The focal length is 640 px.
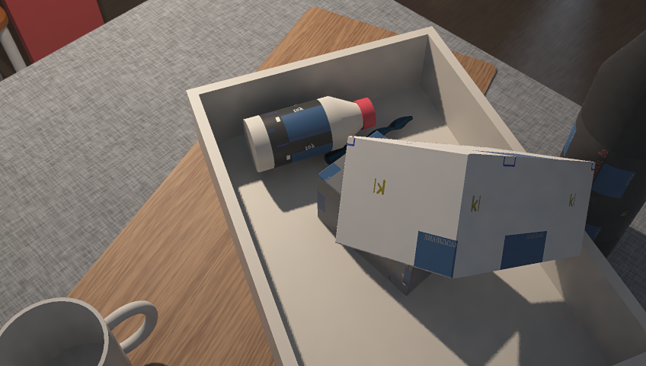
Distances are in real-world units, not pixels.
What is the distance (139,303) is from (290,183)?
203 millimetres

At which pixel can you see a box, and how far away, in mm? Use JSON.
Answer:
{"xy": [461, 205], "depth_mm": 352}

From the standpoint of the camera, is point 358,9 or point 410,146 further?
point 358,9

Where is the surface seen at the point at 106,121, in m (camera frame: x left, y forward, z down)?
(0.233, 0.690, -0.066)

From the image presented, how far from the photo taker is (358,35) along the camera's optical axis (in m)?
0.77

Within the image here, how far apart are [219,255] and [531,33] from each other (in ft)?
6.04

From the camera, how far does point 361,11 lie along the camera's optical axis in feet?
2.63

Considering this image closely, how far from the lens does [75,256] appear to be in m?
0.59

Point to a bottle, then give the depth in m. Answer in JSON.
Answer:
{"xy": [305, 130], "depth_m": 0.607}

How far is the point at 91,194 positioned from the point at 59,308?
0.572 feet

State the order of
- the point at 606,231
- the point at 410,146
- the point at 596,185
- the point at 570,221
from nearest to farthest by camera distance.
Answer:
the point at 410,146
the point at 570,221
the point at 596,185
the point at 606,231

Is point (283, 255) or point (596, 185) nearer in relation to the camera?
point (596, 185)

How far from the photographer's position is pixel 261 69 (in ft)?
2.42

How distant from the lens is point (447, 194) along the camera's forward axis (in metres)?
0.36

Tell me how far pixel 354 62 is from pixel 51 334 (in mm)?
373

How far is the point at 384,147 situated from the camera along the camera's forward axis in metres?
0.39

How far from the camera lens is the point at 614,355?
19.92 inches

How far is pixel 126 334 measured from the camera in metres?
0.54

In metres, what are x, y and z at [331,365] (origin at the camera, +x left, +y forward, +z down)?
(-0.007, 0.520, 0.148)
